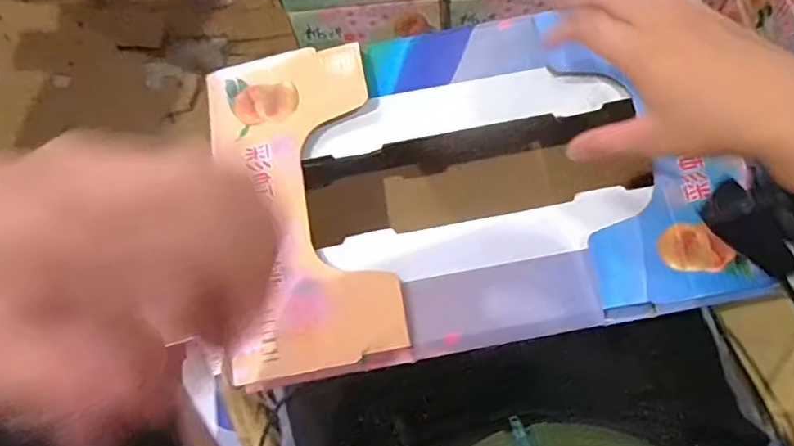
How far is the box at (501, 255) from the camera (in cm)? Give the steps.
Opposite edges: (231, 379), (767, 280)
Actual span ≈ 44.4 cm
Apparent span = √((767 - 231)² + (379 - 280)²) = 545 px
Focal length ≈ 550 px
Depth = focal length · actual span / apparent span = 550 · 44.4 / 545 = 44.8 cm
